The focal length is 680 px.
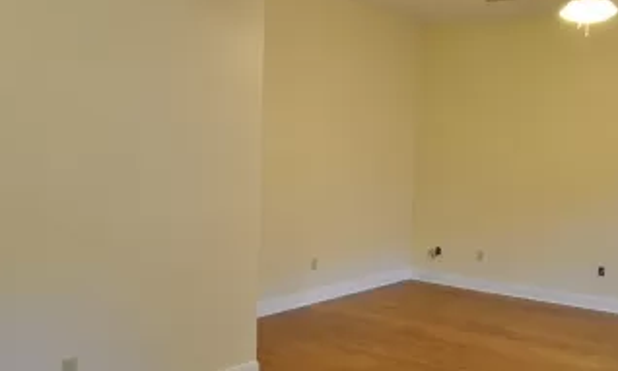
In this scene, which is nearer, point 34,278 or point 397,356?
point 34,278

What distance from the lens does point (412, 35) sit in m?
7.34

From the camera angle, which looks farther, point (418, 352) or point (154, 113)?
point (418, 352)

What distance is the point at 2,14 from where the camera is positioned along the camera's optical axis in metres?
3.00

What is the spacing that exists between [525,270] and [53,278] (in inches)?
197

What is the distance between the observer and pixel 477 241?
7194 millimetres

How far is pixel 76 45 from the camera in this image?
326 cm

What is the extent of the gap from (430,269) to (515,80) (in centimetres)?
224

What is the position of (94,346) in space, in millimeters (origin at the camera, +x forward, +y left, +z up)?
(3467, 1079, -820)

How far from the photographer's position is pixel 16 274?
313cm

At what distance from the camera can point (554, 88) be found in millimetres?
6614

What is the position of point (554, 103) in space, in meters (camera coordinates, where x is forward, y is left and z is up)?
(6.61, -2.42, 0.79)

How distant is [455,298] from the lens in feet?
22.4

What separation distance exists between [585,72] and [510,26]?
92 cm

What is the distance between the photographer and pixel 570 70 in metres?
6.51

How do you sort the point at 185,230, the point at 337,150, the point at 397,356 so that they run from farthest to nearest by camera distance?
1. the point at 337,150
2. the point at 397,356
3. the point at 185,230

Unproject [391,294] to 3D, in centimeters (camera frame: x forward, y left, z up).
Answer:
(690, -86, -112)

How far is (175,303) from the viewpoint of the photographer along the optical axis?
3826 millimetres

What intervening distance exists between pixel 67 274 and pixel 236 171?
118 cm

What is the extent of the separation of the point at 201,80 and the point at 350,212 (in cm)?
321

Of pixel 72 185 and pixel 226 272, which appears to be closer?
pixel 72 185

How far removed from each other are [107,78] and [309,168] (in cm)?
302

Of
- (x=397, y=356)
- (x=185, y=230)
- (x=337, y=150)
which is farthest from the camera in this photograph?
(x=337, y=150)
